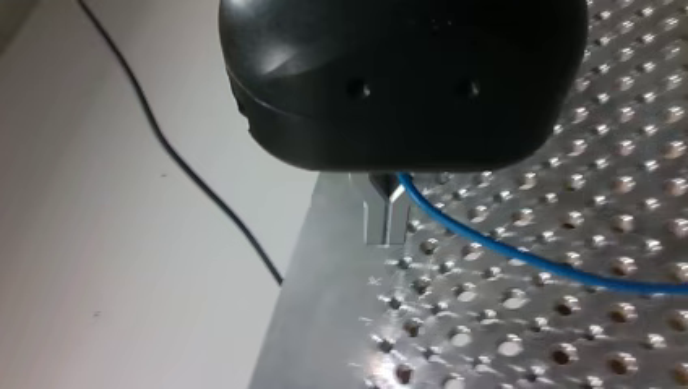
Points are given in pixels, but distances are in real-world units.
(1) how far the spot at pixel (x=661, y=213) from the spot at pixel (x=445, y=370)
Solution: About 0.112 m, straight-line.
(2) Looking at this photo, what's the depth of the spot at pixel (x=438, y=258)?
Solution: I'd say 0.232 m.
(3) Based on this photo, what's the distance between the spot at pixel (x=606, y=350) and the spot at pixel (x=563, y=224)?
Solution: Just about 0.058 m.
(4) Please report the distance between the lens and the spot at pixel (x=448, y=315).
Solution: Maybe 0.217 m.
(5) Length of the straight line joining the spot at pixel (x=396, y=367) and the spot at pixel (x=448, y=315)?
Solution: ~0.032 m
